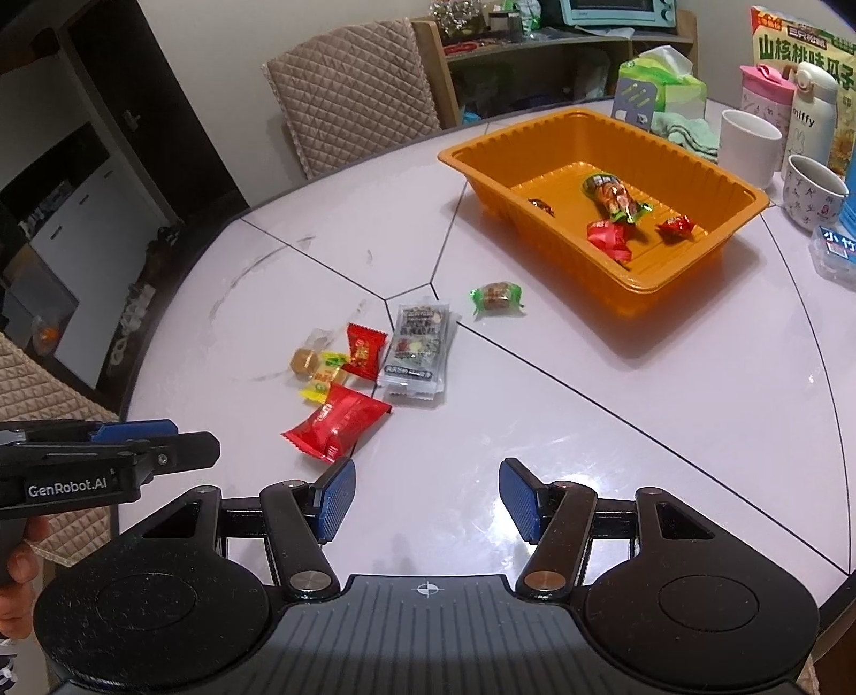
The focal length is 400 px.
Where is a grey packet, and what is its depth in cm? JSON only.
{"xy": [418, 350], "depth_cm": 29.1}
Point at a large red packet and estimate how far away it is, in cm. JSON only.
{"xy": [335, 423], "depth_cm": 26.4}
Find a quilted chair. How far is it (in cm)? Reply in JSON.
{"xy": [348, 91], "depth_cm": 91.8}
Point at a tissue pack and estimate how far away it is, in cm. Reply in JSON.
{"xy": [664, 80], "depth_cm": 40.0}
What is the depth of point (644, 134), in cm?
33.0
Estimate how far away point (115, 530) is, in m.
0.294
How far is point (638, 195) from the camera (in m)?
0.367
